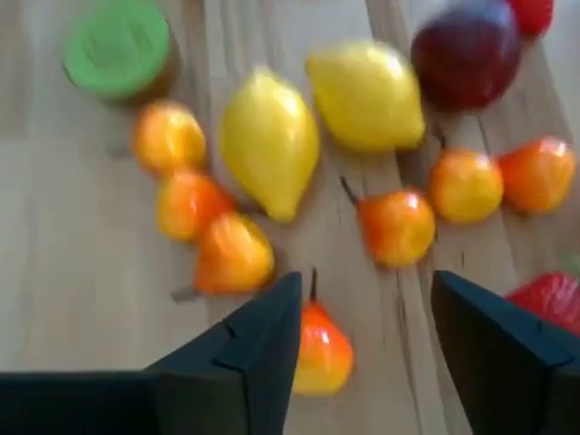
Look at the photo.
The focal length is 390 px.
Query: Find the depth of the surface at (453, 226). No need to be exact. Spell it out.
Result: seventeen centimetres
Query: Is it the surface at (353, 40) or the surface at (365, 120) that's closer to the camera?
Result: the surface at (365, 120)
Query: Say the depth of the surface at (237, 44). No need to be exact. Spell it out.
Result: twenty-one centimetres
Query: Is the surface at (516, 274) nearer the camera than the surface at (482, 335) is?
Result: no
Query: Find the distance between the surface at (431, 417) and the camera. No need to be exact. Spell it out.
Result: sixteen centimetres
